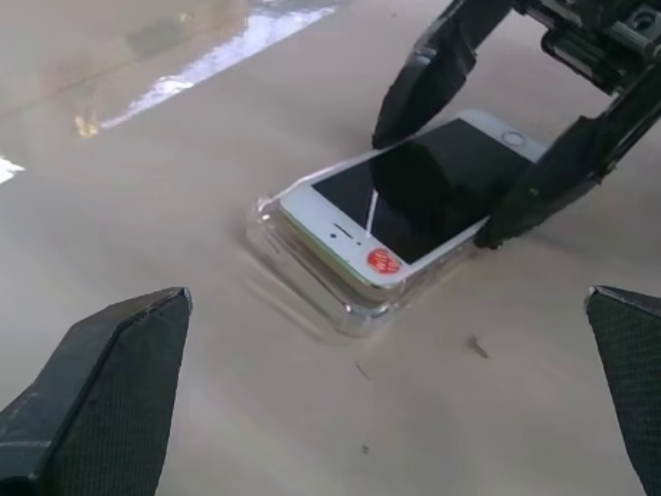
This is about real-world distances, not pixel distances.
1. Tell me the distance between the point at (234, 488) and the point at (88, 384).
approximately 8.3 centimeters
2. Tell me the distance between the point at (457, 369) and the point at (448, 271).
approximately 4.2 centimeters
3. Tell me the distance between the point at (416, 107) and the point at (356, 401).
approximately 12.4 centimeters
